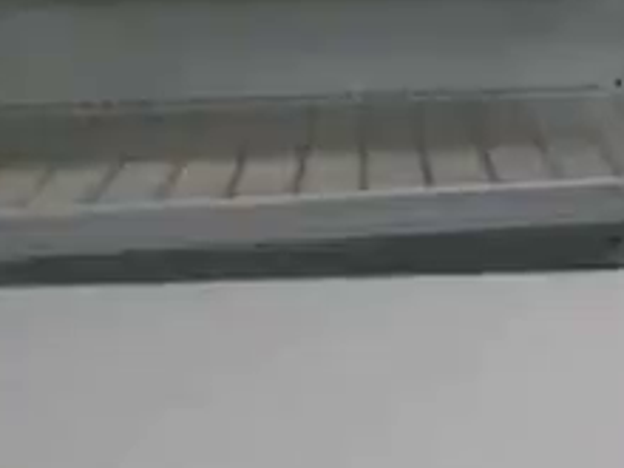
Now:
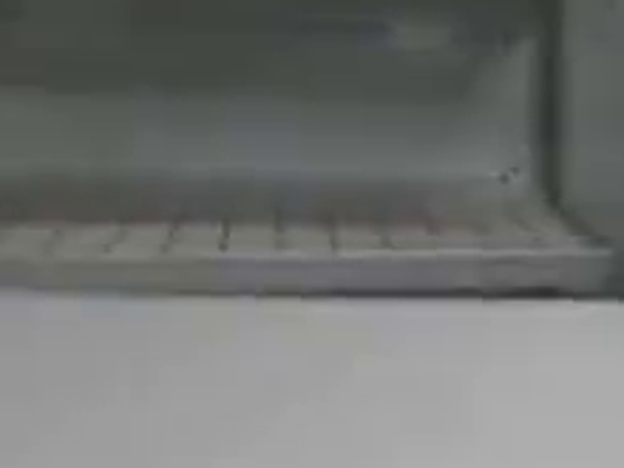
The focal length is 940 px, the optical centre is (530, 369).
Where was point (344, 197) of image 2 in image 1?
[435, 113]
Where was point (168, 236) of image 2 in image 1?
[233, 174]
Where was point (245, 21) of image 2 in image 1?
out of view
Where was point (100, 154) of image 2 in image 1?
[156, 76]
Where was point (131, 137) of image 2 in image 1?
[189, 54]
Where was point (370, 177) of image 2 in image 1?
[462, 87]
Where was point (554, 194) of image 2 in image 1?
out of view
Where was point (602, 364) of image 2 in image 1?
out of view
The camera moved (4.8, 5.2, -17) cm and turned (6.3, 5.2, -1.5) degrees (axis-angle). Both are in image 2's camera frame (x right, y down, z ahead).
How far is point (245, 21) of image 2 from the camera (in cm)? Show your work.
Match in image 1: out of view, so can't triangulate
Depth ~ 122.5 cm
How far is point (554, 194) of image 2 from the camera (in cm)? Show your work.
Match in image 1: out of view, so can't triangulate
Depth ~ 126.8 cm
